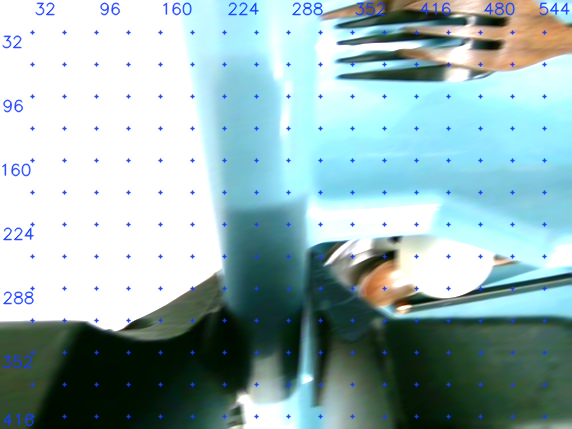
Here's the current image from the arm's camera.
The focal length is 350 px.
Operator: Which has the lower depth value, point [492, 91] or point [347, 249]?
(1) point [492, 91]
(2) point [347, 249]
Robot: 1
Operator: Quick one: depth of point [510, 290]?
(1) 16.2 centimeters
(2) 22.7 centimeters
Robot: 2
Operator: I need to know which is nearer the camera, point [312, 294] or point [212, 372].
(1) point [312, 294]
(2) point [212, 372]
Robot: 2
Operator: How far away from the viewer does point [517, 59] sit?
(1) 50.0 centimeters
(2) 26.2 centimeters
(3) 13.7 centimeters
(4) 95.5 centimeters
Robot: 3
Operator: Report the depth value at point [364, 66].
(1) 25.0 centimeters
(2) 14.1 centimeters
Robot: 2
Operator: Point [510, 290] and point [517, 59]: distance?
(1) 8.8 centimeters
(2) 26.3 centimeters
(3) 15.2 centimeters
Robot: 3
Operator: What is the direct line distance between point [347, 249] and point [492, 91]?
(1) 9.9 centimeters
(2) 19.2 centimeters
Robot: 1
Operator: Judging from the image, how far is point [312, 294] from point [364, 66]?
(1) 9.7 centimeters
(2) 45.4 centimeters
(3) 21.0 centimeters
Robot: 1
